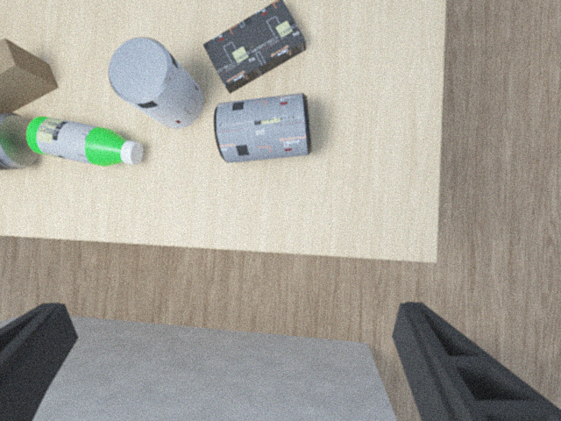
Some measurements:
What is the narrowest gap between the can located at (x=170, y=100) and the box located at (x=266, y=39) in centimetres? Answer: 3.2 cm
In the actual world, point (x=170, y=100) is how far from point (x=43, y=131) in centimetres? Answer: 18.9 cm
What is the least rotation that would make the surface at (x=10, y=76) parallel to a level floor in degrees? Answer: 90 deg
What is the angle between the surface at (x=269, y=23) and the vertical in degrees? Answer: 90 deg
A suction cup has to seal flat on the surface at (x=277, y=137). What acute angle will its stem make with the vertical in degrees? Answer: 33 deg
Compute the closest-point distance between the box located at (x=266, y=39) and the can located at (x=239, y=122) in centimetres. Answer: 2.8 cm
